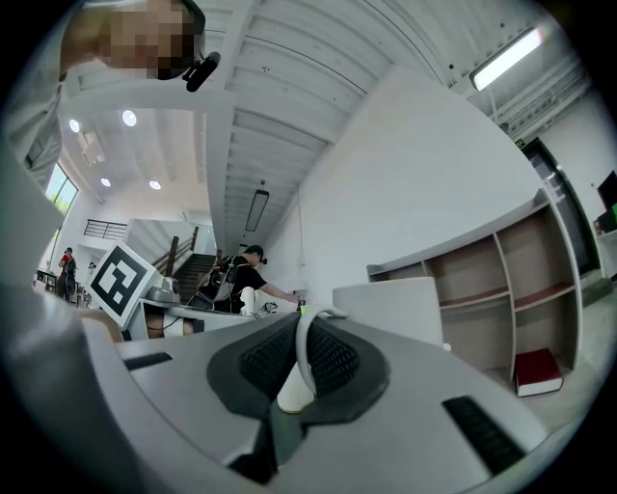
1. The point at (341, 178) — depth?
(a) 9.3 feet (b) 4.3 feet
b
2. How far does the point at (378, 164) lie from the point of view of this shot?
(a) 3.0 feet (b) 1.4 feet
a
3. Depth estimate for the point at (250, 132), please.
(a) 22.0 feet (b) 13.0 feet (c) 7.7 feet (d) 4.5 feet
d
4. Can you tell me whether the point at (213, 205) or the point at (218, 234) is closer to the camera?
(a) the point at (218, 234) (b) the point at (213, 205)
b
5. Given the point at (284, 169) and the point at (218, 120), return the one farther from the camera.
(a) the point at (218, 120) (b) the point at (284, 169)
b
